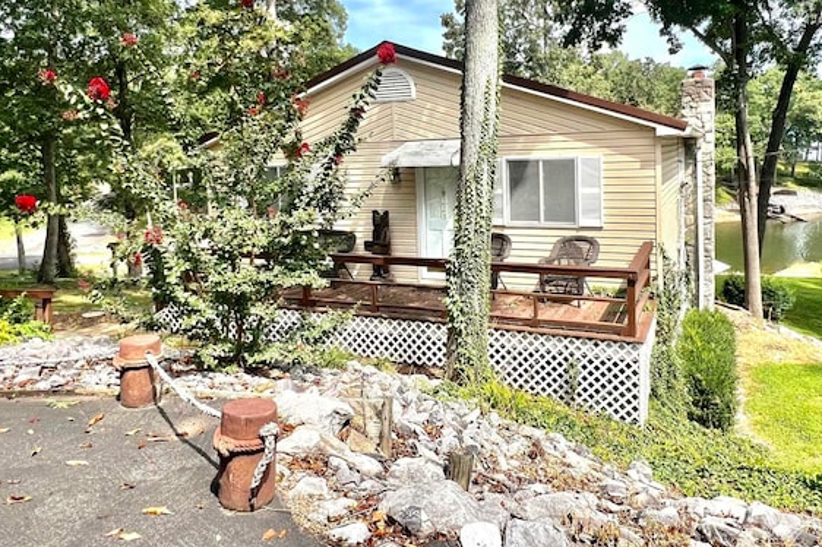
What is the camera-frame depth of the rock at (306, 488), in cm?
284.8
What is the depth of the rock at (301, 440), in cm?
322.9
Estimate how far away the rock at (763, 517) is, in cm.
331.1
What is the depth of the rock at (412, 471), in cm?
303.9
